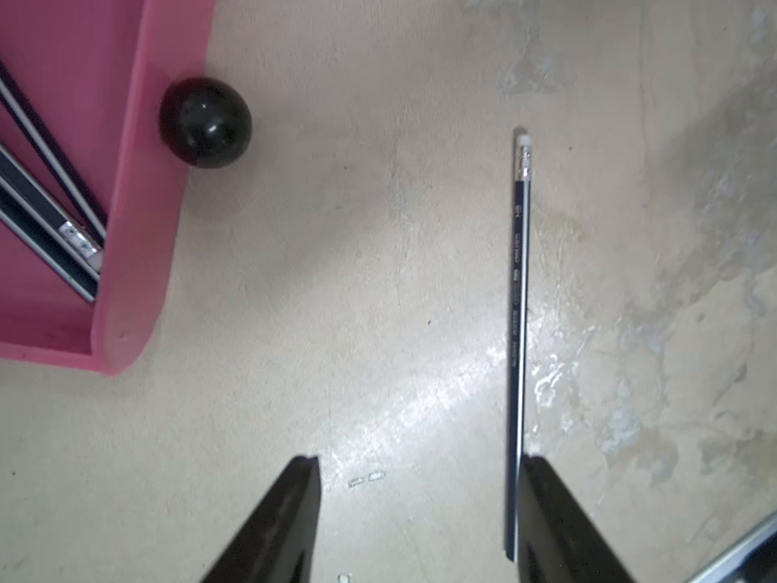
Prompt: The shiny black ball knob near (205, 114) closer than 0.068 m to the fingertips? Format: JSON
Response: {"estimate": false}

